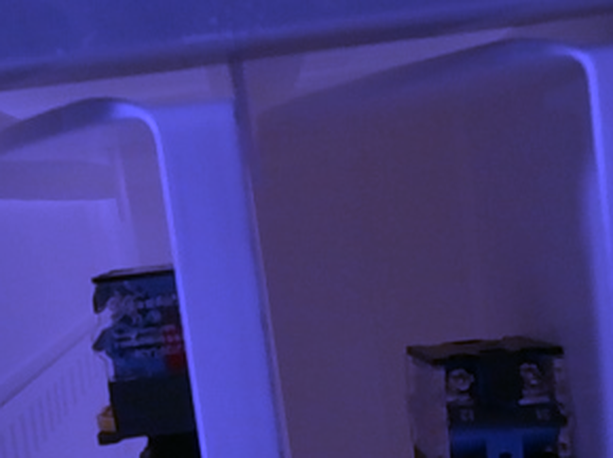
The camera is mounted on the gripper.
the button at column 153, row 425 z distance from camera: 18.9 cm
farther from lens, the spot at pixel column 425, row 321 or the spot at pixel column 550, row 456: the spot at pixel column 425, row 321
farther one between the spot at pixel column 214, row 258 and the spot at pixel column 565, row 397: the spot at pixel column 565, row 397
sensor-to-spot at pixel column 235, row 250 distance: 12.2 cm
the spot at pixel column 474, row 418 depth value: 17.7 cm
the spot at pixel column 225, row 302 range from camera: 12.2 cm
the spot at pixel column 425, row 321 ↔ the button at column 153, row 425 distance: 9.4 cm
